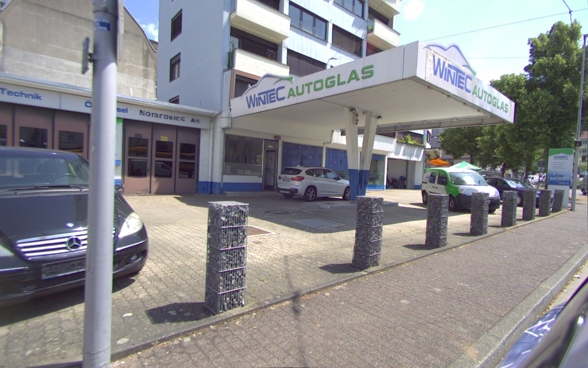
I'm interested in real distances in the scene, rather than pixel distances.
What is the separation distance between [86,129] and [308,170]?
9311 mm

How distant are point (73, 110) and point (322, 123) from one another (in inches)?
451

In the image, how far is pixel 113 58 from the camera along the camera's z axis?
6.47 feet

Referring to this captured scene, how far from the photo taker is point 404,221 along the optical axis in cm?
870

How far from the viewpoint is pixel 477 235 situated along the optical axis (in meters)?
6.90

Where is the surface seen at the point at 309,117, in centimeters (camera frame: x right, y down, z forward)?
(99, -309, 1564)

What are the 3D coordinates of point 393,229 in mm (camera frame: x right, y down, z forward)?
(2503, 1142, 7370)

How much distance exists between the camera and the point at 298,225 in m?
7.41

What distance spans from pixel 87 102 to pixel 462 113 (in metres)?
15.3

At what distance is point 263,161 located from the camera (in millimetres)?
16835

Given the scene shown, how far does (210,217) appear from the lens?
8018 mm

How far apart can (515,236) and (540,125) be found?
22277mm

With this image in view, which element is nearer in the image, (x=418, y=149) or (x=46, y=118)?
(x=46, y=118)

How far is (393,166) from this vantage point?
30375 millimetres

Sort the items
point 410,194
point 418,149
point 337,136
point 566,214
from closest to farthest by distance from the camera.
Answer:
point 566,214 → point 337,136 → point 410,194 → point 418,149

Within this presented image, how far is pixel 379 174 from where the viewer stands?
24.8m

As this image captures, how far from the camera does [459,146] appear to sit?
1851 inches

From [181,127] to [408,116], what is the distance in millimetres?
10759

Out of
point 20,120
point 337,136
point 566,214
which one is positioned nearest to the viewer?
point 20,120

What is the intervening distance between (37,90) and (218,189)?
25.6ft

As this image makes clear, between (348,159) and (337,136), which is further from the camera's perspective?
(337,136)

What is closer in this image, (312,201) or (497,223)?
(497,223)

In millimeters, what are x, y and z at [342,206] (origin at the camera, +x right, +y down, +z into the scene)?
(1994, 936, 11531)
